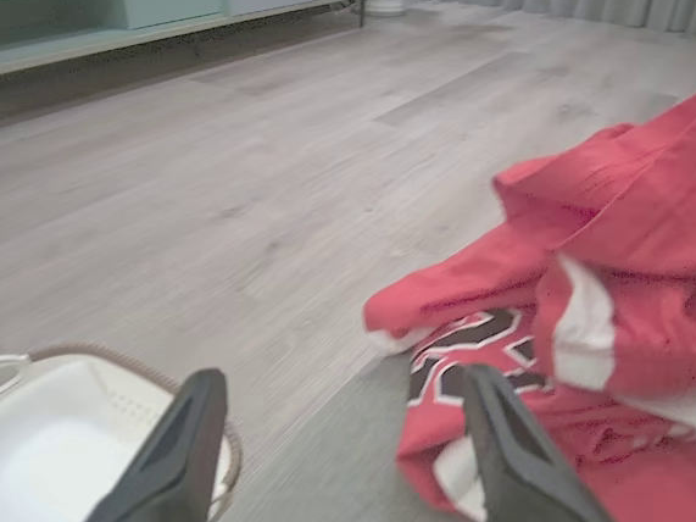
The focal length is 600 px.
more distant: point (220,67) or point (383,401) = point (220,67)
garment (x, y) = (657,321)
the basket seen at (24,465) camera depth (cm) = 57
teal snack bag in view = False
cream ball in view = False
